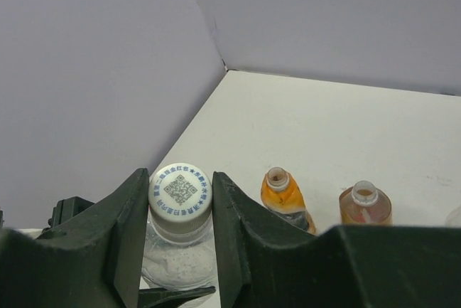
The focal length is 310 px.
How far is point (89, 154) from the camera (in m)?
0.69
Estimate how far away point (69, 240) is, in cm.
6.5
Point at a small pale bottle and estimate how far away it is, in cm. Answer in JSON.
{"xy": [364, 204], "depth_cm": 40.1}
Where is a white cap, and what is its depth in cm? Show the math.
Location: (180, 197)
Edges: (180, 163), (180, 242)
Span in the image = 242 - 163 = 79 px
True span ~ 3.3 cm
Distance from the camera = focal length * true span / span in the image = 310 * 3.3 / 79 = 12.9 cm
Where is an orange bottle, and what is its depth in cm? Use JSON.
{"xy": [283, 201], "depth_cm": 43.8}
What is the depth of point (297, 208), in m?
0.45
